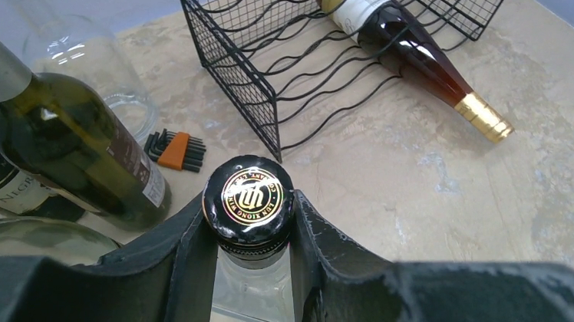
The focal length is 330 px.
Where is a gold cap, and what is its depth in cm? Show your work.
Pixel: (474, 109)
Endpoints: (463, 99), (505, 136)
Span in the image = √((505 - 463)² + (136 - 99)²) = 56 px
True span ≈ 6.1 cm
Distance from the camera = focal length × true span / span in the image = 330 × 6.1 / 56 = 35.9 cm
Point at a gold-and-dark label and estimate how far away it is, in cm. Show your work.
Pixel: (252, 189)
Endpoints: (223, 203), (283, 187)
Span in the image = √((283 - 223)² + (203 - 187)²) = 62 px
True span ≈ 2.0 cm
Distance from the camera = focal length × true span / span in the image = 330 × 2.0 / 62 = 10.6 cm
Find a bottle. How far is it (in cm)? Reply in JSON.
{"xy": [372, 18], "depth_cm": 43.7}
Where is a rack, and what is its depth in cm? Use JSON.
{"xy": [250, 8], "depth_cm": 55.6}
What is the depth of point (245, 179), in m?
0.109
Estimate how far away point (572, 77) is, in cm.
46.5
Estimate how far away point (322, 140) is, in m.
0.428
